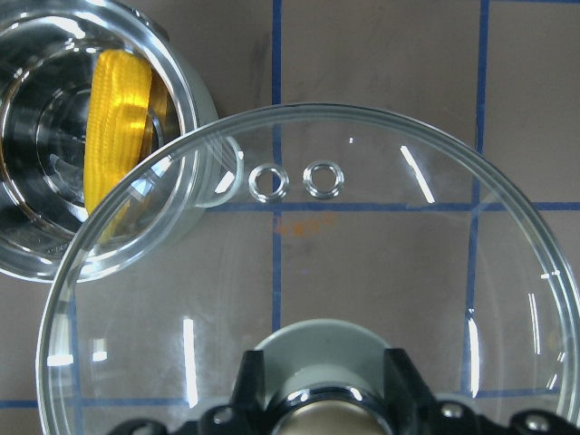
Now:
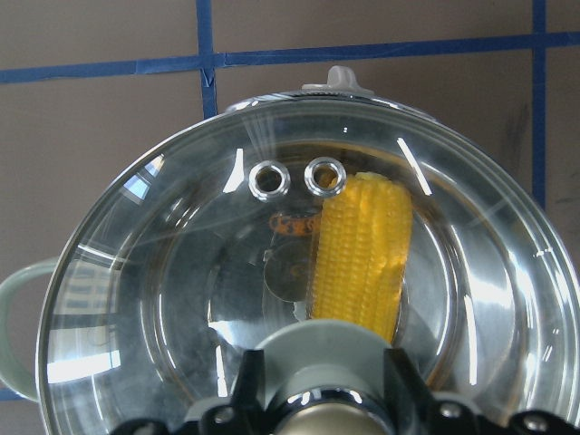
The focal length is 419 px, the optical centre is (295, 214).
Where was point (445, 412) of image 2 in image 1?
on the gripper
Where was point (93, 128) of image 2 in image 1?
out of view
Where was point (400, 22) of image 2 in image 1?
out of view
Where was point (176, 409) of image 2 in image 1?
out of view
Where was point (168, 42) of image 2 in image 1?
out of view
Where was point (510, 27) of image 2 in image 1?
out of view
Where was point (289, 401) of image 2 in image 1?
moved
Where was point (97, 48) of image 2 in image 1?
out of view
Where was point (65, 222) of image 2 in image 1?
out of view
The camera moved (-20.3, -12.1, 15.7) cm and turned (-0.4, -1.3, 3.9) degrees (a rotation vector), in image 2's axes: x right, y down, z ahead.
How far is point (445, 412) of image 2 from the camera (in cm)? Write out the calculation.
Same point in image 1: it moves with the camera, so can't triangulate
Depth by eye ≈ 10.8 cm
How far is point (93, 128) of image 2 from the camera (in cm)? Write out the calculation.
Same point in image 1: out of view, so can't triangulate
Depth by eye ≈ 30.3 cm
